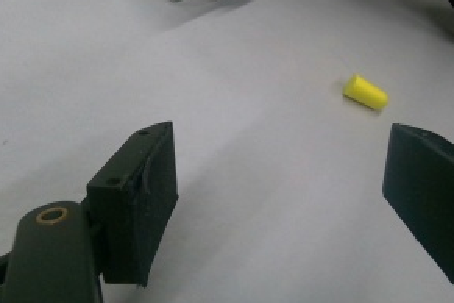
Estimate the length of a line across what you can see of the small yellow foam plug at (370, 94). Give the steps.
Real size ≈ 2.4 cm
Edge pixels: (346, 82), (385, 102)
Apparent size = √((385 − 346)² + (102 − 82)²) = 44 px
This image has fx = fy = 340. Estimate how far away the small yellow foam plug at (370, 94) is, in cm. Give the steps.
Distance = focal length × real size / apparent size = 340 × 2.4 / 44 = 18.5 cm
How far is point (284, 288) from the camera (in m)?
0.130
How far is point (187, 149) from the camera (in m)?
0.144
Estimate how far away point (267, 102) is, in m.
0.172
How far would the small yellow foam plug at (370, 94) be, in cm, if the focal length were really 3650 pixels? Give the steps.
Distance = focal length × real size / apparent size = 3650 × 2.4 / 44 = 199.1 cm
